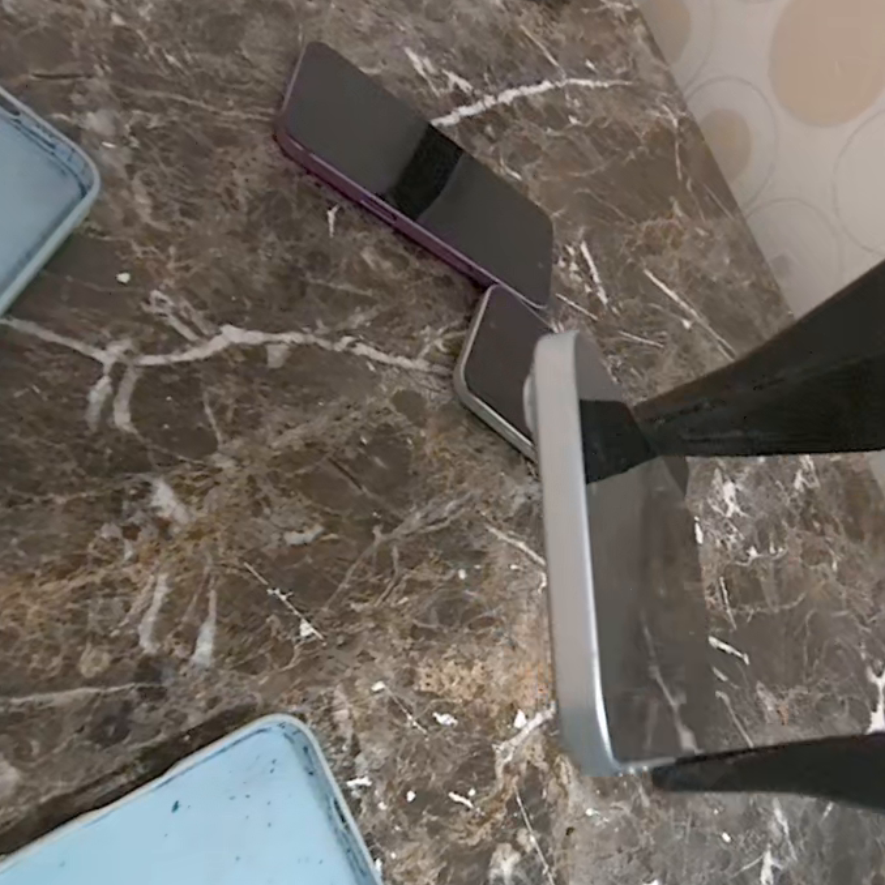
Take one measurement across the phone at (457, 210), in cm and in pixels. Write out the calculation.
True size ≈ 14.6 cm
Edge pixels: (287, 86), (551, 279)
Apparent size = sqrt((551 - 287)^2 + (279 - 86)^2) = 327 px
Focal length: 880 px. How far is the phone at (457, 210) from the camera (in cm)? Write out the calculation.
Distance from the camera = focal length * true size / apparent size = 880 * 14.6 / 327 = 39.3 cm
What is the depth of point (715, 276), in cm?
60.9
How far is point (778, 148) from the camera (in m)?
0.728
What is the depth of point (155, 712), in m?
0.252
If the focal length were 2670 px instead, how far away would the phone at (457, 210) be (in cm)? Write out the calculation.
Distance from the camera = focal length * true size / apparent size = 2670 * 14.6 / 327 = 119.2 cm
